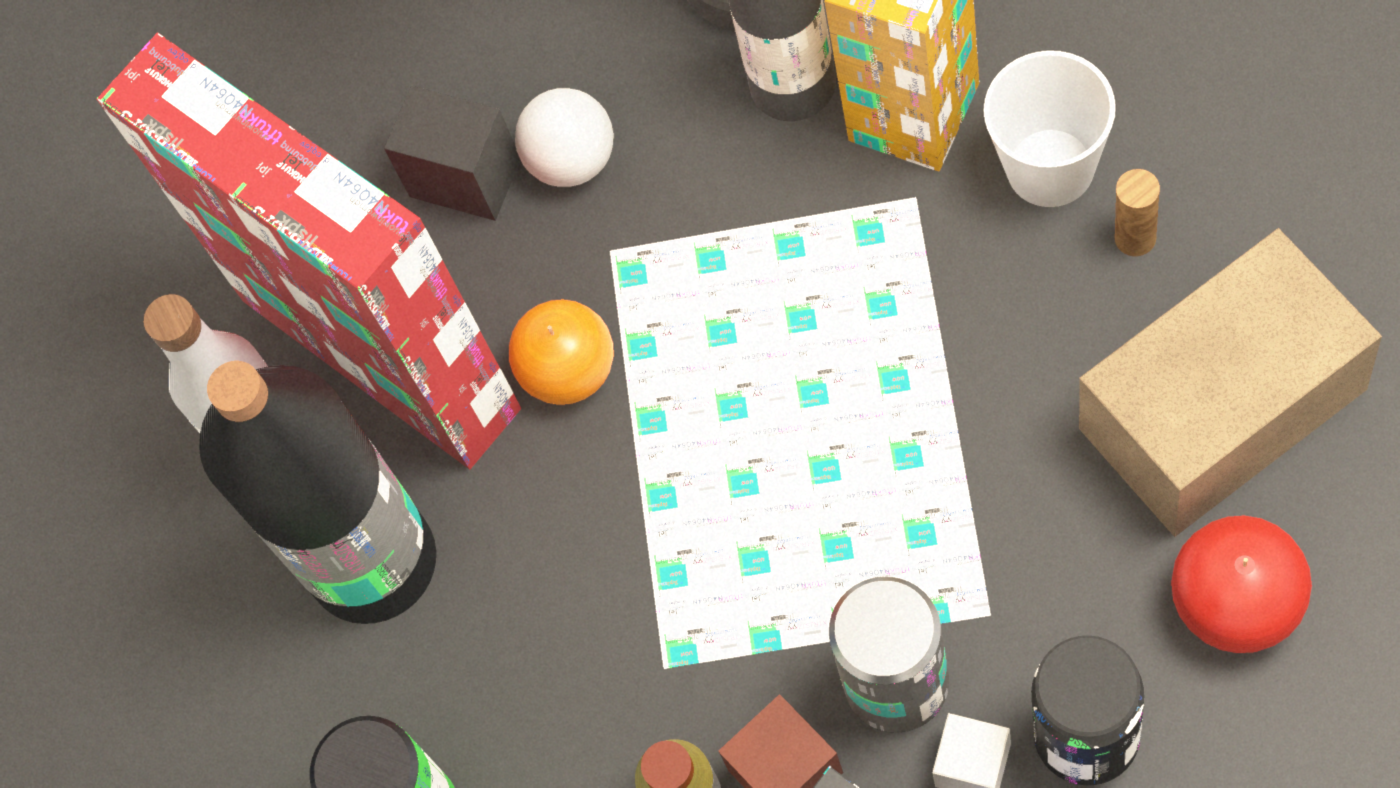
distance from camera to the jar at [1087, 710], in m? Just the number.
1.5
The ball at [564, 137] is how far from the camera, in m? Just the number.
1.8
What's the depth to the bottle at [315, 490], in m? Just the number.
1.5
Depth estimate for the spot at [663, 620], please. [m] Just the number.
1.7
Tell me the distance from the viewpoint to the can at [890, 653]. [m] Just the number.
1.6
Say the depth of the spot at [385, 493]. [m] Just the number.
1.6
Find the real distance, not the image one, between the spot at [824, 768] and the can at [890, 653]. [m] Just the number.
0.1
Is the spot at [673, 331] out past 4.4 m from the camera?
nope
